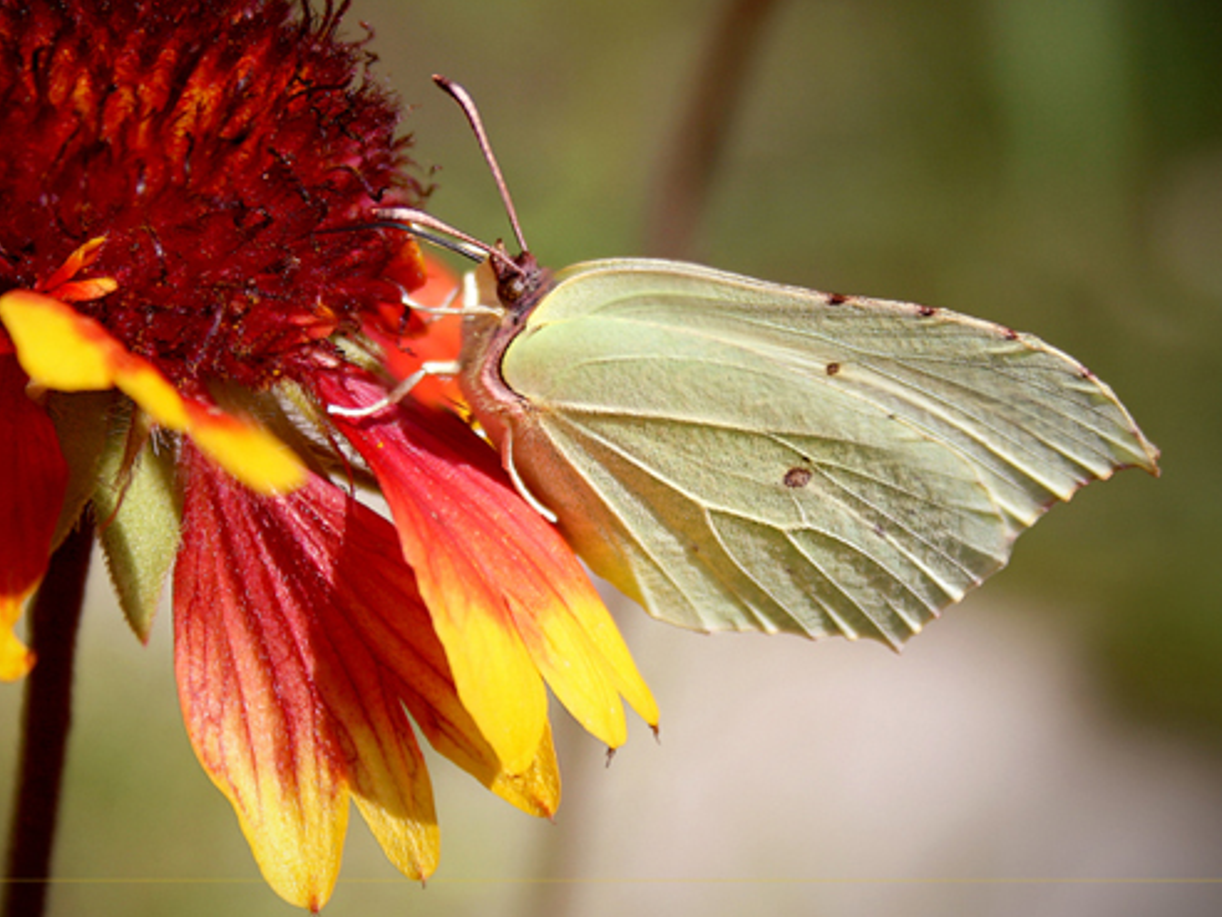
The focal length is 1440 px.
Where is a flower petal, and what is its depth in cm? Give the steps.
Pixel: (254, 692)
Edge pixels: (185, 453), (314, 910)
Apparent span = √((314 - 185)² + (910 - 453)²) = 475 px
True span ≈ 1.8 cm
Distance = focal length · true span / apparent span = 1440 · 1.8 / 475 = 5.5 cm
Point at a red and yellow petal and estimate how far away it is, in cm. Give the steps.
Pixel: (319, 682)
Edge pixels: (190, 448), (418, 875)
Apparent span = √((418 - 190)² + (875 - 448)²) = 484 px
True span ≈ 1.9 cm
Distance = focal length · true span / apparent span = 1440 · 1.9 / 484 = 5.7 cm
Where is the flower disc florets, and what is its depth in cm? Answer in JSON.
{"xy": [125, 152], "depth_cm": 5.7}
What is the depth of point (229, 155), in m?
0.059
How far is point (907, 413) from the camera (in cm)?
7.1
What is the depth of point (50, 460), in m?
0.053
